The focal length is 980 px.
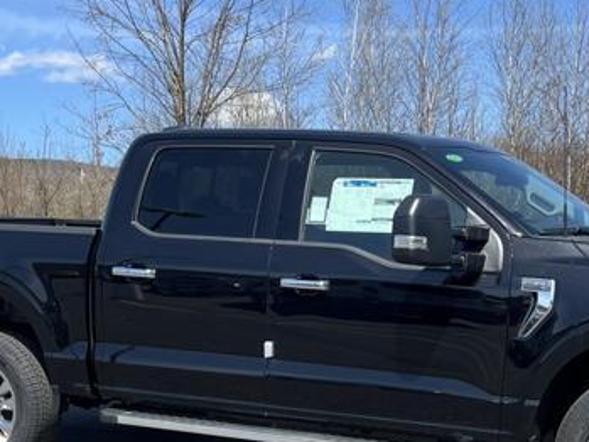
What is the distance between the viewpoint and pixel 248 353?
5.30 metres

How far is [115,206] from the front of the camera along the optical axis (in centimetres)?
588

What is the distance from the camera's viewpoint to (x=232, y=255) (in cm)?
539

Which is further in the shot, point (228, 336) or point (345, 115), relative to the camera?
point (345, 115)

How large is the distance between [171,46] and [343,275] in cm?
942

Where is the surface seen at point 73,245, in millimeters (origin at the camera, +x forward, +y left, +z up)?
(5897, 1297, -147)

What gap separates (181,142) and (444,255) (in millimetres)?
1950

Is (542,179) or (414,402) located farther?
(542,179)

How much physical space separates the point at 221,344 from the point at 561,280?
1885 mm

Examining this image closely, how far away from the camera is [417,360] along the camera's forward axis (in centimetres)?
486

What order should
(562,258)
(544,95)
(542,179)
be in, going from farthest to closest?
(544,95) > (542,179) > (562,258)

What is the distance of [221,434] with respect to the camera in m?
5.31

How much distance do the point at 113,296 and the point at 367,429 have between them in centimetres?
168

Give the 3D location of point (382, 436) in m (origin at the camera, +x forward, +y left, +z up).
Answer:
(5.05, -0.46, -1.12)

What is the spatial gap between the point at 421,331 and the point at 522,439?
28.6 inches

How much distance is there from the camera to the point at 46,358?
19.4ft

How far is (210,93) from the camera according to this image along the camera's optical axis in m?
14.1

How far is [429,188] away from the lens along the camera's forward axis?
5121 millimetres

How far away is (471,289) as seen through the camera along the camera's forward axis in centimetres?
475

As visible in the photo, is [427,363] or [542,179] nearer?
[427,363]

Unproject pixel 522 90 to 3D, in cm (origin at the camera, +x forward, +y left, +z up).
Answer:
(1603, -377, 217)

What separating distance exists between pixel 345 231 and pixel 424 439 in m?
1.16

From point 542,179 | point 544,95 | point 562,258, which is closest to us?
point 562,258
